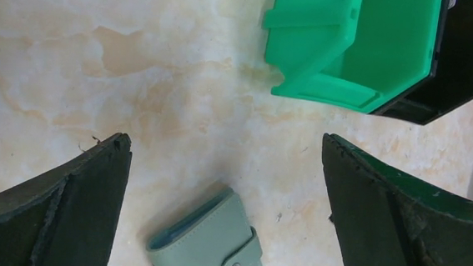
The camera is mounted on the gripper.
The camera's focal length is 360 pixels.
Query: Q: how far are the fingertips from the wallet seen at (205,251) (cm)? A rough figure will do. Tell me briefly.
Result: 13 centimetres, roughly.
